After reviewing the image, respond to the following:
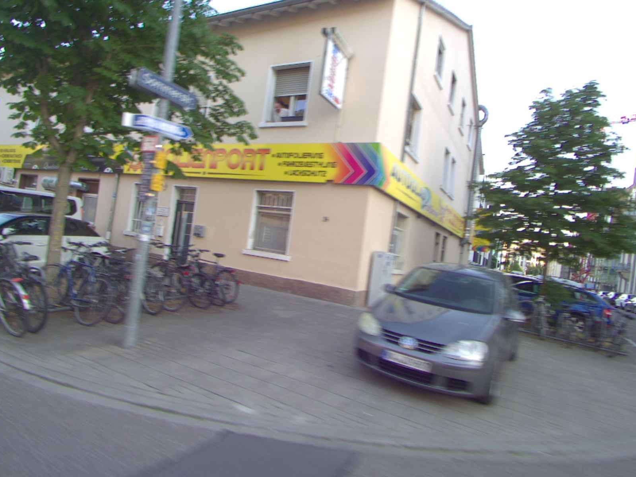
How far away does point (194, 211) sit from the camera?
494 inches

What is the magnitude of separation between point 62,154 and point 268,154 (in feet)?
16.4

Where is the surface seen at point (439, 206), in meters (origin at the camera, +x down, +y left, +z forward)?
(-1.25, -4.94, 15.82)

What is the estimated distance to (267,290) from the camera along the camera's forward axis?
10.9 m

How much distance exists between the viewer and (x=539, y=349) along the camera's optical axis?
26.9 feet

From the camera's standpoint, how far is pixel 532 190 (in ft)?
35.7

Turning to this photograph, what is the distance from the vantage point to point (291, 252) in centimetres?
1070

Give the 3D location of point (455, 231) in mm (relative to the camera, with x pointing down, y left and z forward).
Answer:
(-323, -6880, 19385)

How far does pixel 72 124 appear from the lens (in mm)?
7391

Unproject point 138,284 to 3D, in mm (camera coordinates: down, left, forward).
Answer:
(556, 2221, 4929)

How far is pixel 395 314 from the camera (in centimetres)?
479

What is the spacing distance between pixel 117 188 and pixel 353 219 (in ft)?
31.3

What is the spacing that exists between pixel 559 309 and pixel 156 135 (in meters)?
11.6

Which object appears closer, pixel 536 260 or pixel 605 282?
pixel 536 260

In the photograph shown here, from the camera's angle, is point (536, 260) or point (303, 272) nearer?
point (303, 272)

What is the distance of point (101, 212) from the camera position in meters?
14.8

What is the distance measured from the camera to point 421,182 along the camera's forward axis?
13.1 metres

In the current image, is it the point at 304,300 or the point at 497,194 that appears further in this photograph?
the point at 497,194

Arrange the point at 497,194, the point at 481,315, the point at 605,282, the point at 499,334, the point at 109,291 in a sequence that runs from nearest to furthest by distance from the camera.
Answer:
1. the point at 499,334
2. the point at 481,315
3. the point at 109,291
4. the point at 497,194
5. the point at 605,282

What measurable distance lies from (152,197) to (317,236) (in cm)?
573

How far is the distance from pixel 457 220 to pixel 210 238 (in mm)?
12602

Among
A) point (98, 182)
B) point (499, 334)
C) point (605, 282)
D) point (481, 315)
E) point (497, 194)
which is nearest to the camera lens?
point (499, 334)

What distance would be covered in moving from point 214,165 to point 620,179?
1116 cm
